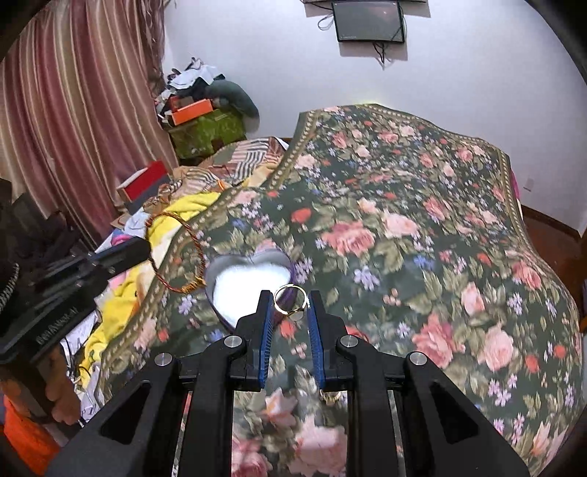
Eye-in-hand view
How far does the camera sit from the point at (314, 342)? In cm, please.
8.3 centimeters
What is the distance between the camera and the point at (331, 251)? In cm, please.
25.7 centimeters
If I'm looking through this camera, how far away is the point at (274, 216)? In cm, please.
34.1 centimeters
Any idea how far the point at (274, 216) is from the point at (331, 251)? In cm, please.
11.9 centimeters
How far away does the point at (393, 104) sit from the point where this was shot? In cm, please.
111.2 centimeters
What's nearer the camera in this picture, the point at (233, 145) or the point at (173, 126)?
the point at (233, 145)
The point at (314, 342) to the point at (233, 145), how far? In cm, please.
122.0 centimeters
